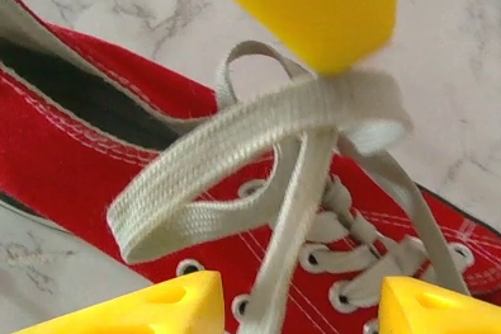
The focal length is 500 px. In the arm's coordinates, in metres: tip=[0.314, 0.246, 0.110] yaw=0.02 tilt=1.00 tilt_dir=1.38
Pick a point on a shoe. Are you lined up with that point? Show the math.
Shoe: pixel (53, 116)
Where the gripper would land if lowered vertically: (299, 301)
Gap right in the picture ≈ -0.059 m
Gap up in the picture ≈ 0.048 m
Picture right, in the arm's axes = (cos(yaw), sin(yaw)) = (cos(0.02), sin(0.02)) = (1.000, 0.020)
Picture up, in the arm's axes = (-sin(yaw), cos(yaw)) = (-0.020, 1.000)
Move = gap right * picture right + gap up * picture up = -0.059 * (1.000, 0.020) + 0.048 * (-0.020, 1.000) = (-0.060, 0.047) m
Goal = tip + move = (0.314, 0.246) + (-0.060, 0.047) = (0.254, 0.293) m
Length of the move = sqrt((-0.060)^2 + 0.047^2) = 0.076 m
Lined up (within 0.02 m)? 0.076 >= 0.02, so no
